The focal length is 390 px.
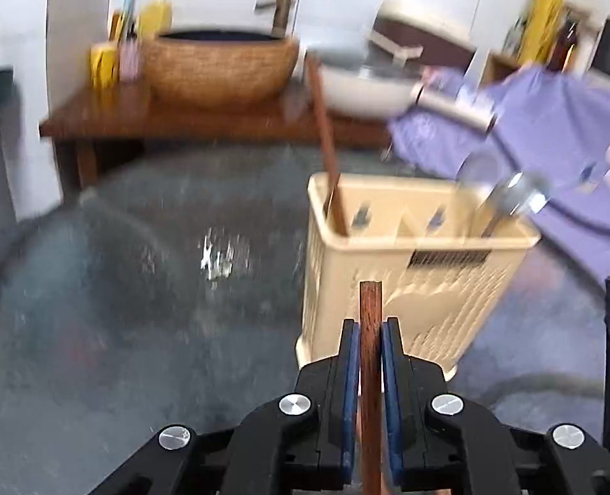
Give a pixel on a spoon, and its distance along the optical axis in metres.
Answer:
[507, 199], 0.245 metres

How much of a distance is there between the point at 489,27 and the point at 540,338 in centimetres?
118.5

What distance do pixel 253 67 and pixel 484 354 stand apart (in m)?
0.68

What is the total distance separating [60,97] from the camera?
0.76m

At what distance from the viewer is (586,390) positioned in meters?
0.30

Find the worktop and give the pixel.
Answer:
(119, 310)

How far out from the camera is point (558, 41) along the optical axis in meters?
0.84

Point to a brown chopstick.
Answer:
[370, 438]

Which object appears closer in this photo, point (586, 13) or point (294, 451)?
point (294, 451)

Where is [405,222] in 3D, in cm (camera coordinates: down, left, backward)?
(-1.8, -7.2, -27.3)

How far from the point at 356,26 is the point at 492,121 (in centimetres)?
58.9

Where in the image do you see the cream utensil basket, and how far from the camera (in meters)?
(412, 285), 0.222 meters

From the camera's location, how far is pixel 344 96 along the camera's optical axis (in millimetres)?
776

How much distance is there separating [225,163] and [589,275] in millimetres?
581

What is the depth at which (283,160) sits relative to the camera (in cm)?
63.2

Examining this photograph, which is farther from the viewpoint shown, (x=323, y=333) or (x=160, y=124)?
(x=160, y=124)

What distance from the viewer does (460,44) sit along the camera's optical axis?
0.90 m

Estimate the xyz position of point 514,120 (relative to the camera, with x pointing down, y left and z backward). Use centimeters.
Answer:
(-31.1, -50.3, -81.5)

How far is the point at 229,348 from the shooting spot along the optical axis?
0.32 m

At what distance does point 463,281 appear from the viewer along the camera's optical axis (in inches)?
8.99

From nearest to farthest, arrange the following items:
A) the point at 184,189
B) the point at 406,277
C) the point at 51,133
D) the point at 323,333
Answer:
the point at 406,277, the point at 323,333, the point at 184,189, the point at 51,133
